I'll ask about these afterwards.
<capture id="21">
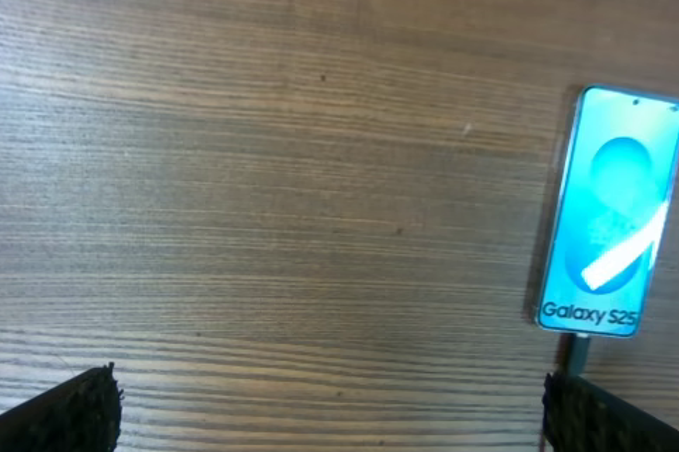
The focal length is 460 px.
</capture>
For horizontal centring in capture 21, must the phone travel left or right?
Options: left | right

left

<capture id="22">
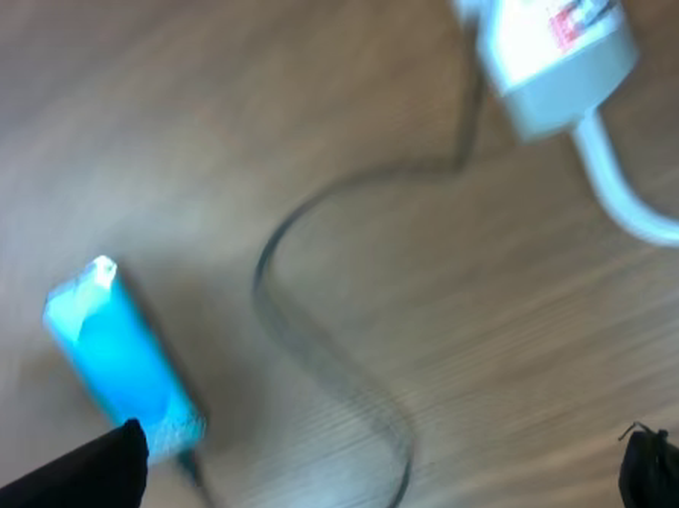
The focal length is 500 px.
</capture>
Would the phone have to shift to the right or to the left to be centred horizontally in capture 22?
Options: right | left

right

